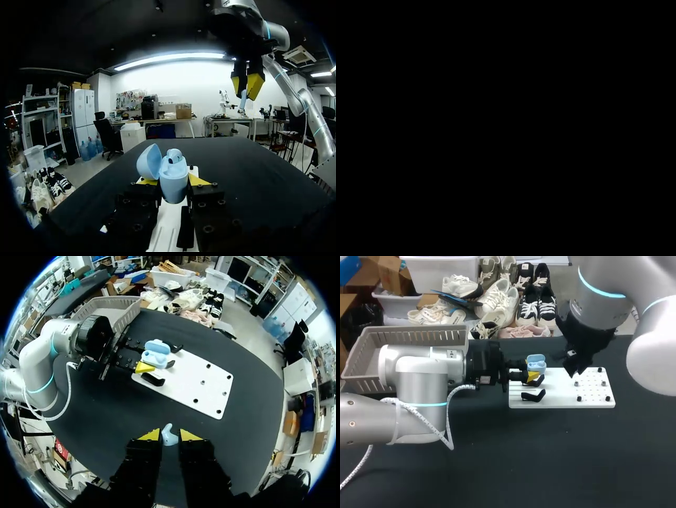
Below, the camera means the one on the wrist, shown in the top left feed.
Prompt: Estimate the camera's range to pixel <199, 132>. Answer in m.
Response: Around 3.080 metres

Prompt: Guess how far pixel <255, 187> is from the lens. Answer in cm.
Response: Around 19.6 centimetres

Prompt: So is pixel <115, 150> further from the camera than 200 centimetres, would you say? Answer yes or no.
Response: Yes

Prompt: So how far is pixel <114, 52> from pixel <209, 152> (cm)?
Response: Around 389.4 centimetres

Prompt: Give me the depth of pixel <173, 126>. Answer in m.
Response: Around 2.995 metres

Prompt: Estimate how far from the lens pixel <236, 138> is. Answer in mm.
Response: Around 631 millimetres

